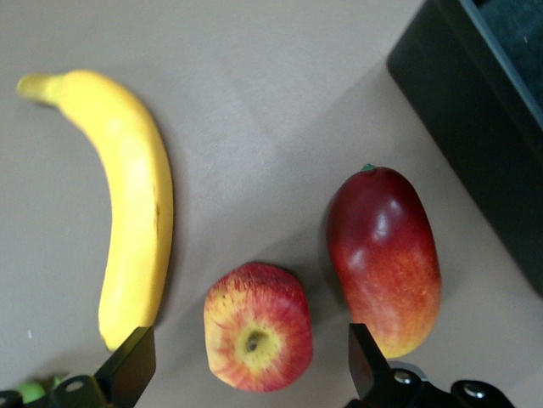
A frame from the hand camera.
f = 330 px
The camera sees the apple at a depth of 18.1 centimetres.
